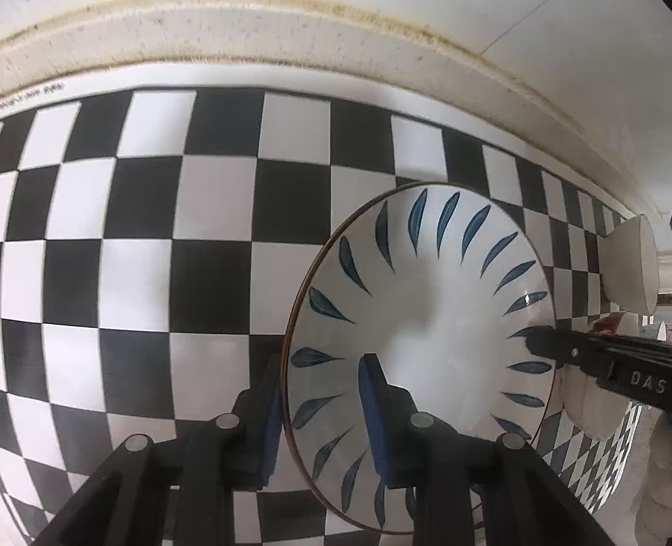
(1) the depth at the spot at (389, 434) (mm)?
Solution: approx. 77 mm
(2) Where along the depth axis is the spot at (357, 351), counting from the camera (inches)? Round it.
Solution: approx. 6 in
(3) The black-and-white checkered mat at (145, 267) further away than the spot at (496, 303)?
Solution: no
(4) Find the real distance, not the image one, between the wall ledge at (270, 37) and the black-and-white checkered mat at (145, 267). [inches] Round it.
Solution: approx. 6 in
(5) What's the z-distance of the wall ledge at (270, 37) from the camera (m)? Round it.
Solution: approx. 0.14 m
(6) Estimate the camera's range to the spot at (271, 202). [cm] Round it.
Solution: approx. 15 cm
